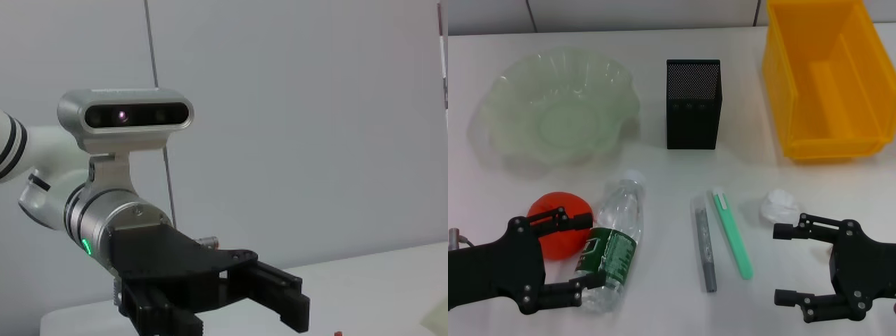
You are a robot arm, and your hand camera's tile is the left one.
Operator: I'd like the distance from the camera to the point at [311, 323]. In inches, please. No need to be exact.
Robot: 28
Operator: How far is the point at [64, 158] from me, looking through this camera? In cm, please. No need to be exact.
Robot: 58
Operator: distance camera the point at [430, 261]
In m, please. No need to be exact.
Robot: 0.91
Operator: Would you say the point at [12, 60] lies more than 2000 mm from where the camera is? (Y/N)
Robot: N
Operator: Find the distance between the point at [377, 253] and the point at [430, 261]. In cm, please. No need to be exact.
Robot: 9
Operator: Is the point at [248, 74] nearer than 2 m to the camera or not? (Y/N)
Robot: Y
